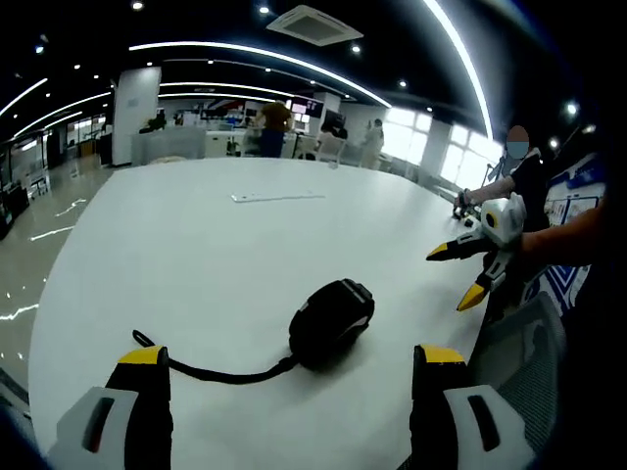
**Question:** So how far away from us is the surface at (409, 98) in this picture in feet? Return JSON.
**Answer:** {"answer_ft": 12.5}

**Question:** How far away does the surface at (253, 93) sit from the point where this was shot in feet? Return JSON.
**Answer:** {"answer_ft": 16.5}

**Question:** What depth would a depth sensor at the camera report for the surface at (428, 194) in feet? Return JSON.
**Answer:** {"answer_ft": 4.7}

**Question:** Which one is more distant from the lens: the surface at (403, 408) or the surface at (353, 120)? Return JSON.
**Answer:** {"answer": "surface at (353, 120)"}

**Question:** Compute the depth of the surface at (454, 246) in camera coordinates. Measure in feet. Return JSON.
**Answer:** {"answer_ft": 0.9}

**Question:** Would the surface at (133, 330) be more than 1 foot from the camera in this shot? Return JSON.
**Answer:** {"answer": false}

